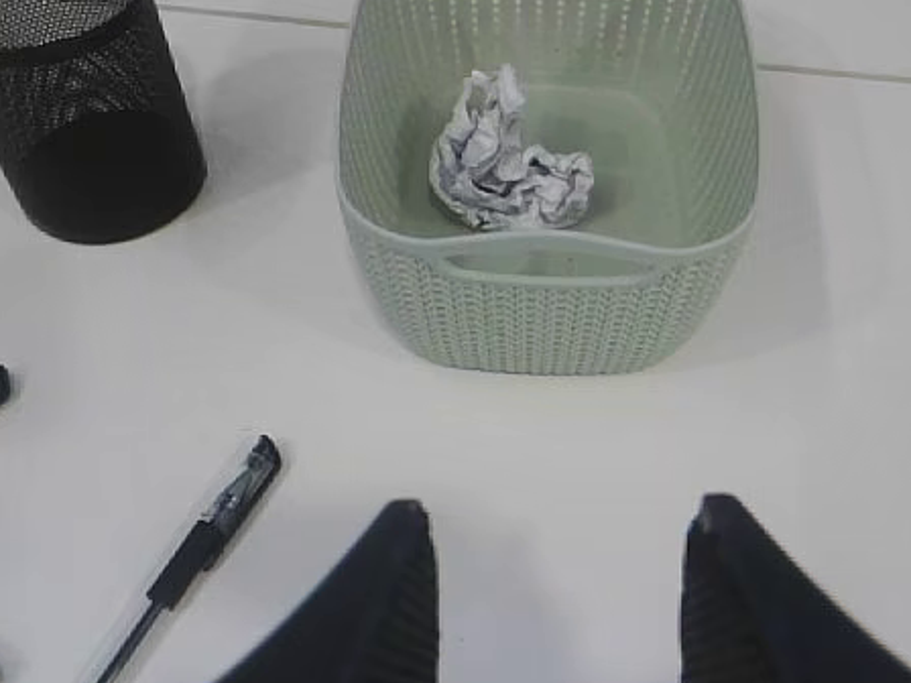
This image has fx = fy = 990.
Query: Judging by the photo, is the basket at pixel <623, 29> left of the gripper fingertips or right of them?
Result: Right
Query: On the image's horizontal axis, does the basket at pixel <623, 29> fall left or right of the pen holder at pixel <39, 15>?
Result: Right
